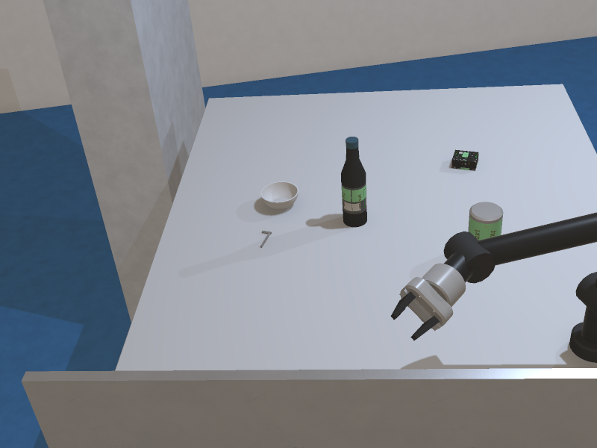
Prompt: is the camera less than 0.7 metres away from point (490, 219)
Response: No

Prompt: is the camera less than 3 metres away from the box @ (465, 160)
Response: Yes

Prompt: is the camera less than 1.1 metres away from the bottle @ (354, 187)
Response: No

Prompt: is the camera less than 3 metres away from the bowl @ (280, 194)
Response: Yes

